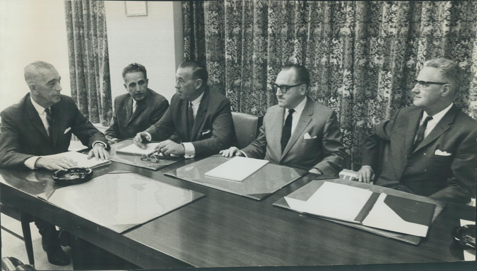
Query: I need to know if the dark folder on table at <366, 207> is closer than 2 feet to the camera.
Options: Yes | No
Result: No
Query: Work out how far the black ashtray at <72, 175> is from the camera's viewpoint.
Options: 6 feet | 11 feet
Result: 6 feet
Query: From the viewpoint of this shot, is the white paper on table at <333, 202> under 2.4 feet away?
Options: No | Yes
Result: No
